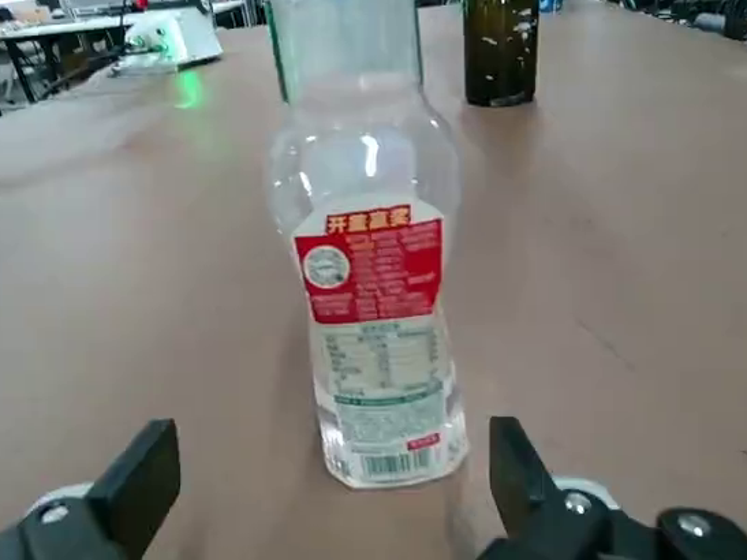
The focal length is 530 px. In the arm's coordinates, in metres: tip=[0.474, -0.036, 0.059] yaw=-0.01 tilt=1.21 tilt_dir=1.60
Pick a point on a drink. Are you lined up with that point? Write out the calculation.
Drink: at (368, 273)
Going straight down, the gripper lands at: (359, 542)
Error right in the picture ≈ 0.013 m
Error up in the picture ≈ 0.014 m
Picture right, in the arm's axes = (cos(yaw), sin(yaw)) = (cos(-0.01), sin(-0.01)) = (1.000, -0.010)
Picture up, in the arm's axes = (-sin(yaw), cos(yaw)) = (0.010, 1.000)
Move = error right · picture right + error up · picture up = 0.013 · (1.000, -0.010) + 0.014 · (0.010, 1.000) = (0.013, 0.014) m
New position = tip + move = (0.474, -0.036) + (0.013, 0.014) = (0.487, -0.022) m
Distance to move = √(0.013² + 0.014²) = 0.019 m
Lined up (within 0.02 m)? 0.019 < 0.02, so yes
